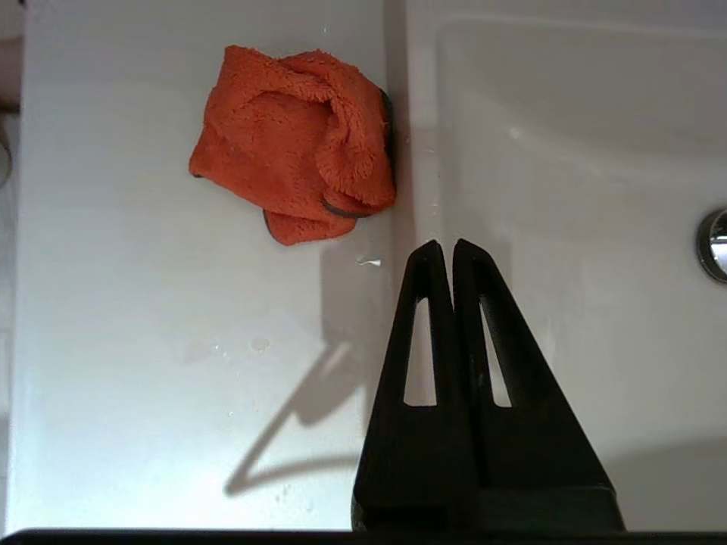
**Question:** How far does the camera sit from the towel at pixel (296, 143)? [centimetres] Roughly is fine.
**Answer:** approx. 28 centimetres

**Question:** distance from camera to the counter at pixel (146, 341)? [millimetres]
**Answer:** approx. 297 millimetres

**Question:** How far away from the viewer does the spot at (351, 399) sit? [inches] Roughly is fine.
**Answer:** approx. 12 inches

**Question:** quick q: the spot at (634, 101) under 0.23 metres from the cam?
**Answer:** no

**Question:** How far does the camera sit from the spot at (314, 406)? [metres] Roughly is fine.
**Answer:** approx. 0.30 metres

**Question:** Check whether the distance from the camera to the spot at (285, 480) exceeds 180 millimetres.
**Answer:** yes

